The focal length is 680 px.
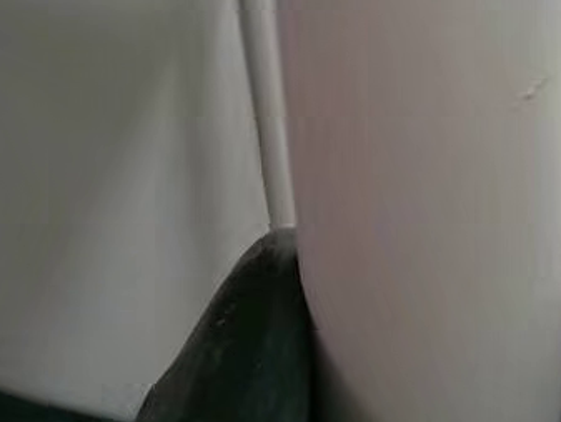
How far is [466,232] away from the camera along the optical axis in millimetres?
62

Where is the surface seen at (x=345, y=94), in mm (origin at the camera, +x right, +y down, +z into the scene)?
(6, -11, 63)

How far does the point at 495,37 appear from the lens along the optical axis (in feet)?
0.193

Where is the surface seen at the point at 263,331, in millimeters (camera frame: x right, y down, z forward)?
(-1, 12, 67)

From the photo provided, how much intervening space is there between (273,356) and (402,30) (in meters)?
0.032

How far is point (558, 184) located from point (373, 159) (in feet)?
0.060

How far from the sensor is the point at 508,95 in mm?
60

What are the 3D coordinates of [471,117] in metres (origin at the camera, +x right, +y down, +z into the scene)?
(0.018, -0.009, 0.060)

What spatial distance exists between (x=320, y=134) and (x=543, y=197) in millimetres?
22

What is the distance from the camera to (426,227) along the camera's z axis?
6.2cm

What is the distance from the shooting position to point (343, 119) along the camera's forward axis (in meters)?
0.064

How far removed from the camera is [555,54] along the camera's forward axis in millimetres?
60

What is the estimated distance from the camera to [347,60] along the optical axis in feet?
0.204

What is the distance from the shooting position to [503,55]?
5.9 centimetres

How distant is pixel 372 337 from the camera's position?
0.066 m

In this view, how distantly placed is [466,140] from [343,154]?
12 millimetres

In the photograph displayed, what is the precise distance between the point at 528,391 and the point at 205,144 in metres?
0.570

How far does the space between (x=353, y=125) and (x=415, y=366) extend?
0.024m
